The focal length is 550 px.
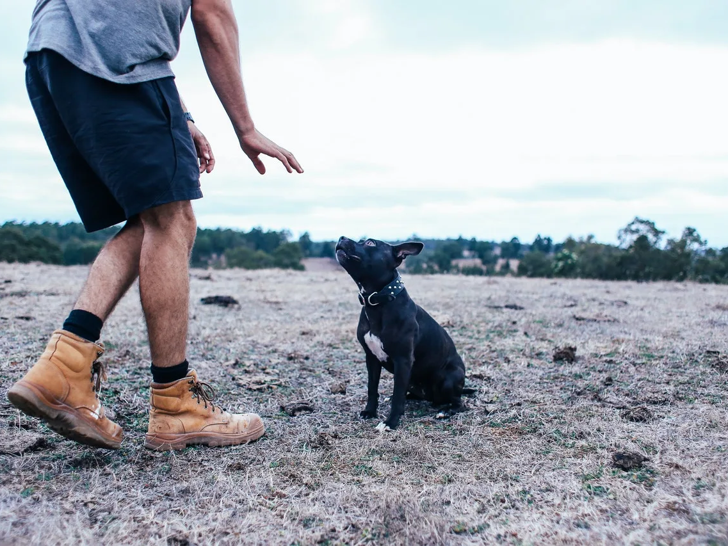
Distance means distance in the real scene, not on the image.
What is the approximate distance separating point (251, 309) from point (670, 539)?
6.25m

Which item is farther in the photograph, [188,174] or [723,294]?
[723,294]

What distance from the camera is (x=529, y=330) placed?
5.66 meters

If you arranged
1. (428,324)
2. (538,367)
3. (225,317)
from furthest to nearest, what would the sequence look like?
(225,317) > (538,367) > (428,324)

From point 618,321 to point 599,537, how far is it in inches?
194

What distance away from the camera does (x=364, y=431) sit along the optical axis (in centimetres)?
299

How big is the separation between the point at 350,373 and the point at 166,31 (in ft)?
9.10

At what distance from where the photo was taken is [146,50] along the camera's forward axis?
2292 millimetres

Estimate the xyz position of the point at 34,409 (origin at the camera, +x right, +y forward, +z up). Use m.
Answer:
(-1.23, 2.07, -0.51)

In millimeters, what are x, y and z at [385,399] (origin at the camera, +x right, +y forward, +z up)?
(150, 3751, -866)

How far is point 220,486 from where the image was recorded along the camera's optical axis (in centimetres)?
219

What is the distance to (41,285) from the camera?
8928 mm

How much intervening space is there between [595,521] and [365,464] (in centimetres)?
100

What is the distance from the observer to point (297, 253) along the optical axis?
37390 mm

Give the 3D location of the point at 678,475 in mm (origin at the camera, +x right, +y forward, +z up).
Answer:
(1230, 2114, -794)

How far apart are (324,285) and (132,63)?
29.7ft

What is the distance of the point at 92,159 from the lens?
2.24 meters

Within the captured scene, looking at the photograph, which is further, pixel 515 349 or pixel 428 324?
pixel 515 349

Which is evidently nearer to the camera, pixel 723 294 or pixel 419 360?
pixel 419 360

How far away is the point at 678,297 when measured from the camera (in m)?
8.28

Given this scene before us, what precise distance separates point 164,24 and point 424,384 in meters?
2.51

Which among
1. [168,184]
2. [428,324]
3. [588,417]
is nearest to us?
[168,184]

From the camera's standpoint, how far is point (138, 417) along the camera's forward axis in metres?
3.07
